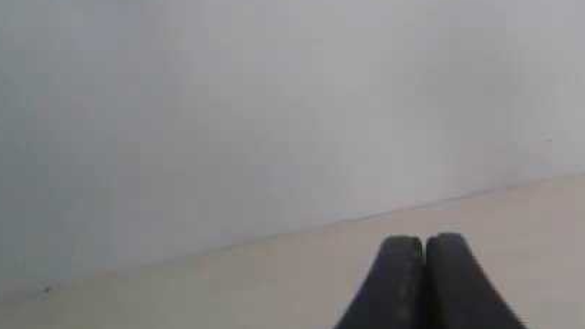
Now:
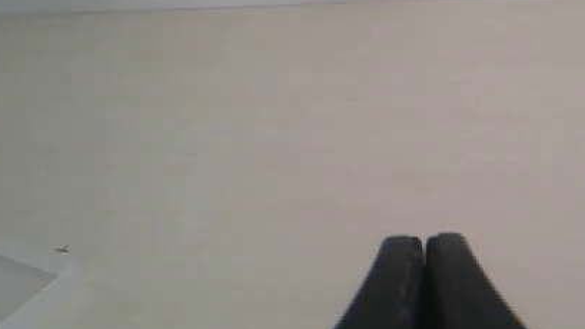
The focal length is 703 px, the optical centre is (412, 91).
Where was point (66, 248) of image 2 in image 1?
out of view
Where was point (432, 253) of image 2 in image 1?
on the gripper
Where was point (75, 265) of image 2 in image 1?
out of view
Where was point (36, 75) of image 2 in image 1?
[229, 304]
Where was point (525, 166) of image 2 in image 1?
out of view
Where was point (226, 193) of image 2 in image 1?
out of view
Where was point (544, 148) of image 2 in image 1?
out of view
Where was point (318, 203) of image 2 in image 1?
out of view
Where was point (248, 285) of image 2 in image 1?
out of view
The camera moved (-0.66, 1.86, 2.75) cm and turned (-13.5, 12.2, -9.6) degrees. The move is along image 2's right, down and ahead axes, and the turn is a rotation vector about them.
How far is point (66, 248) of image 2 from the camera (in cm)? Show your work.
Match in image 1: out of view, so can't triangulate
Estimated depth ~ 45.4 cm
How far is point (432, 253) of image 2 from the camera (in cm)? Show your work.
Match in image 1: it moves with the camera, so can't triangulate
Estimated depth ~ 10.8 cm
